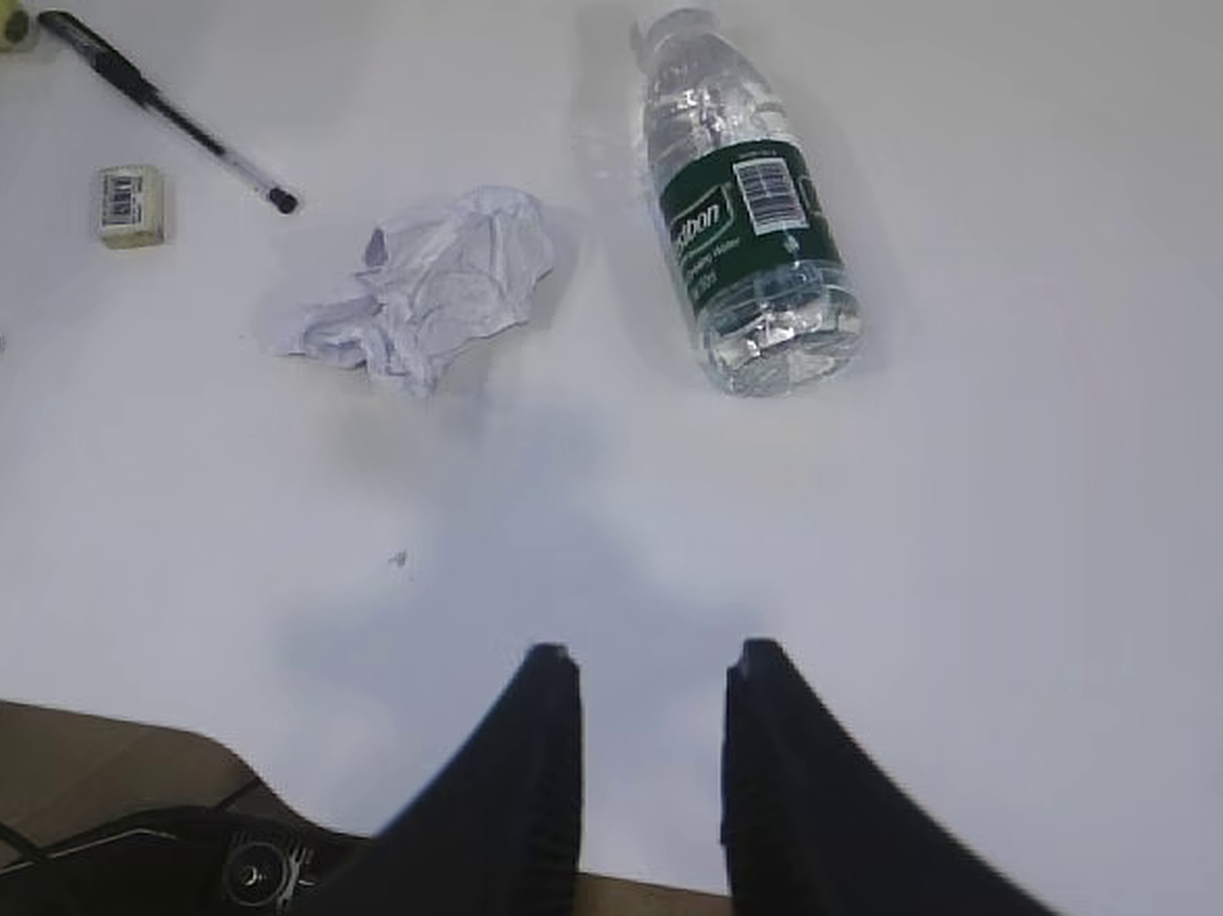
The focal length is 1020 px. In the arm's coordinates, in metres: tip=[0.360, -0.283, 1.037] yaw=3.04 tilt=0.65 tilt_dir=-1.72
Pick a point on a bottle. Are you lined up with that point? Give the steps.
Bottle: pixel (748, 208)
Going straight down, the gripper lands at: (611, 683)
Gap right in the image ≈ 0.051 m
Gap up in the image ≈ 0.172 m
Image right, in the arm's axes = (cos(yaw), sin(yaw)) = (cos(3.04), sin(3.04)) = (-0.995, 0.101)
Image up, in the arm's axes = (-sin(yaw), cos(yaw)) = (-0.101, -0.995)
Move = gap right × image right + gap up × image up = 0.051 × (-0.995, 0.101) + 0.172 × (-0.101, -0.995) = (-0.068, -0.166) m
New position = tip + move = (0.360, -0.283) + (-0.068, -0.166) = (0.292, -0.449) m
Length of the move = √((-0.068)² + (-0.166)²) = 0.179 m
Lined up (within 0.02 m)? 0.179 ≥ 0.02, so no
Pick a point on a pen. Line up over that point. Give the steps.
Pen: pixel (167, 109)
Going straight down, the gripper lands at: (611, 683)
Gap right in the image ≈ -0.192 m
Gap up in the image ≈ 0.247 m
Image right, in the arm's axes = (cos(yaw), sin(yaw)) = (cos(3.04), sin(3.04)) = (-0.995, 0.101)
Image up, in the arm's axes = (-sin(yaw), cos(yaw)) = (-0.101, -0.995)
Move = gap right × image right + gap up × image up = -0.192 × (-0.995, 0.101) + 0.247 × (-0.101, -0.995) = (0.166, -0.265) m
New position = tip + move = (0.360, -0.283) + (0.166, -0.265) = (0.526, -0.548) m
Length of the move = √(0.166² + (-0.265)²) = 0.313 m
Lined up before moving (within 0.02 m)? 0.313 ≥ 0.02, so no
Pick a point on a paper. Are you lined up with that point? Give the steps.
Paper: pixel (430, 281)
Going straight down, the gripper lands at: (611, 683)
Gap right in the image ≈ -0.067 m
Gap up in the image ≈ 0.146 m
Image right, in the arm's axes = (cos(yaw), sin(yaw)) = (cos(3.04), sin(3.04)) = (-0.995, 0.101)
Image up, in the arm's axes = (-sin(yaw), cos(yaw)) = (-0.101, -0.995)
Move = gap right × image right + gap up × image up = -0.067 × (-0.995, 0.101) + 0.146 × (-0.101, -0.995) = (0.052, -0.152) m
New position = tip + move = (0.360, -0.283) + (0.052, -0.152) = (0.412, -0.435) m
Length of the move = √(0.052² + (-0.152)²) = 0.161 m
Lined up (within 0.02 m)? 0.161 ≥ 0.02, so no
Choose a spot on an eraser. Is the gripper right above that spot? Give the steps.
Eraser: pixel (127, 204)
Going straight down, the gripper lands at: (611, 683)
Gap right in the image ≈ -0.197 m
Gap up in the image ≈ 0.195 m
Image right, in the arm's axes = (cos(yaw), sin(yaw)) = (cos(3.04), sin(3.04)) = (-0.995, 0.101)
Image up, in the arm's axes = (-sin(yaw), cos(yaw)) = (-0.101, -0.995)
Move = gap right × image right + gap up × image up = -0.197 × (-0.995, 0.101) + 0.195 × (-0.101, -0.995) = (0.176, -0.214) m
New position = tip + move = (0.360, -0.283) + (0.176, -0.214) = (0.536, -0.497) m
Length of the move = √(0.176² + (-0.214)²) = 0.277 m
Lined up (within 0.02 m)? 0.277 ≥ 0.02, so no
